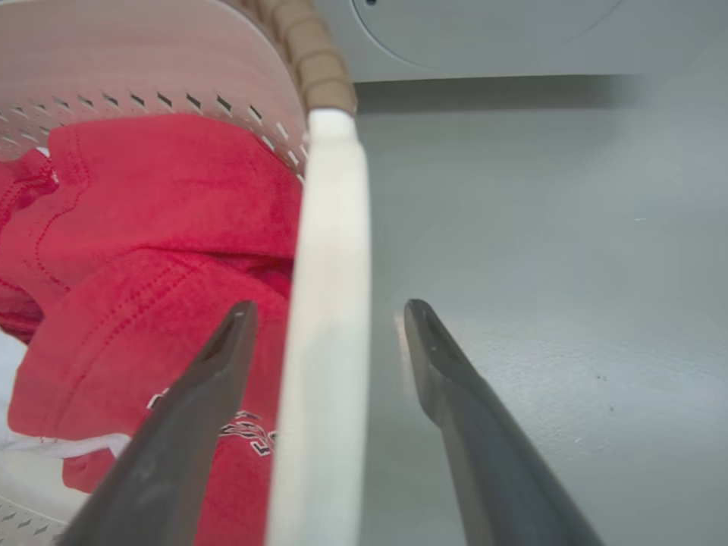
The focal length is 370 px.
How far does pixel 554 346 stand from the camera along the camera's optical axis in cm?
18.2

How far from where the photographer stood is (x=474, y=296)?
0.19 m

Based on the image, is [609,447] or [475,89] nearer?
[609,447]

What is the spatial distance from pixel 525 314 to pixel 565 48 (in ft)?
0.50

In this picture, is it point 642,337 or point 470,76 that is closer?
point 642,337

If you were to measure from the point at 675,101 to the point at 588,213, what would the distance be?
0.270 feet

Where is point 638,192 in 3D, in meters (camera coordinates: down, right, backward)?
(-0.041, 0.141, -0.200)

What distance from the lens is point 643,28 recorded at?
20.3 cm

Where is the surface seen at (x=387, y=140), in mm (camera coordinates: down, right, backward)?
(-81, 14, -239)

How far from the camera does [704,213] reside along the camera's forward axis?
188mm

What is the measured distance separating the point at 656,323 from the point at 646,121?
0.11 meters

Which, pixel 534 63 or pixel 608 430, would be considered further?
pixel 534 63

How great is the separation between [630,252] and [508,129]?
3.72 inches

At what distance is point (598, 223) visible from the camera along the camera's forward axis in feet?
0.65

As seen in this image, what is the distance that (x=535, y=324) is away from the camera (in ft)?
0.61

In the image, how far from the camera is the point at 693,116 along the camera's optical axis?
0.21 m

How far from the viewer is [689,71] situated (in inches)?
8.62

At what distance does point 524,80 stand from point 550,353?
0.17m

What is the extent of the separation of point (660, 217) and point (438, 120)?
0.13 metres

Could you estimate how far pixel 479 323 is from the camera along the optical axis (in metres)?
0.19

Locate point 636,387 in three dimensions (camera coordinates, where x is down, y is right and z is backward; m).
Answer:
(0.052, 0.125, -0.171)
